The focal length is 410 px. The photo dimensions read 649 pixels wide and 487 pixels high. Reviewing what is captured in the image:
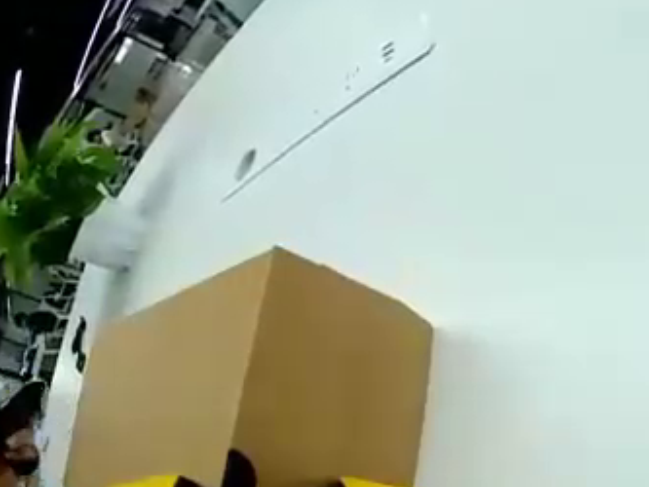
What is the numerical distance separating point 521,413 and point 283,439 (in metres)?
0.082

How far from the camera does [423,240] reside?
190 mm

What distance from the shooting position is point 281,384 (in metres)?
0.107

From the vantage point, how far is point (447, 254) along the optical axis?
176mm

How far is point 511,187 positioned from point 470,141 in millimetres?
38

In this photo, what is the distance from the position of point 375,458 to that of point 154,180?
0.780m

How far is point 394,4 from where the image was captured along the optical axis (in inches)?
11.73

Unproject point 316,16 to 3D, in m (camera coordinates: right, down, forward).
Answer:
(0.004, -0.265, 0.427)

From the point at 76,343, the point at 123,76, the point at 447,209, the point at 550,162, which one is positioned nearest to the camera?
the point at 550,162

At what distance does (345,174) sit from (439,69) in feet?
0.299

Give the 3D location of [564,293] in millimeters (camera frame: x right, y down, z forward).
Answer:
(86, 14, 128)

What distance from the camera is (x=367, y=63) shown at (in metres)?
0.296

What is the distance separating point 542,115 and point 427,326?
10.7 cm

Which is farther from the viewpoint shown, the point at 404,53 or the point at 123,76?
the point at 123,76

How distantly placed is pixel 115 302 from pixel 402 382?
0.645 metres

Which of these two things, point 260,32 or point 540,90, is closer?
point 540,90

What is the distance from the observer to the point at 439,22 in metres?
0.244

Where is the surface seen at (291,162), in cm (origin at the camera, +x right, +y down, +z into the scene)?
(-2.5, -6.5, 32.8)

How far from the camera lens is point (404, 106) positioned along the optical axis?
0.790ft

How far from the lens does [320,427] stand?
0.111m

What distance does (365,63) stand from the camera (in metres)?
0.298

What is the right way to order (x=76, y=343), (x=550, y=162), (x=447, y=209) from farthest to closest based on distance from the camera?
(x=76, y=343)
(x=447, y=209)
(x=550, y=162)

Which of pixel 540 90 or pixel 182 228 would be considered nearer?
pixel 540 90
